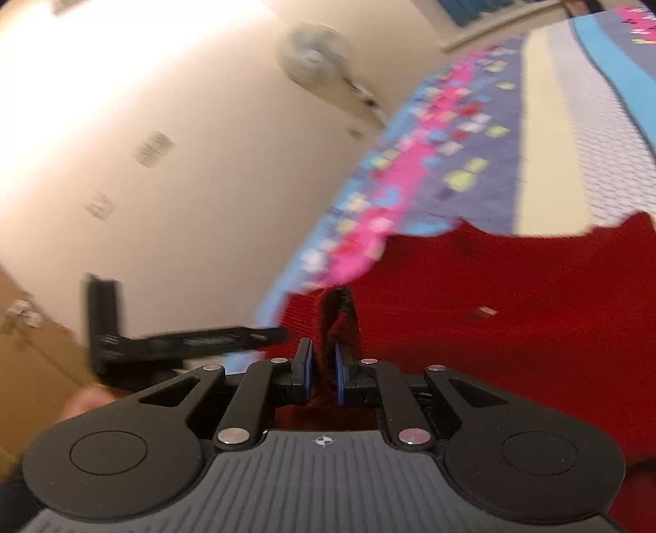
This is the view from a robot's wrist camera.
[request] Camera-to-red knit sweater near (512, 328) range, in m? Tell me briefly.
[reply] 0.187 meters, roughly.
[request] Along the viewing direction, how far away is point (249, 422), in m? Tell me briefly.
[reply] About 0.061 meters.
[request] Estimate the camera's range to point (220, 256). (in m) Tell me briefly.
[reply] Approximately 1.354 meters.
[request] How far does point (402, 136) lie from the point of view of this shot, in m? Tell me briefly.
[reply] That's 0.753 meters.
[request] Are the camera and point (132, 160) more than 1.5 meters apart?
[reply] no
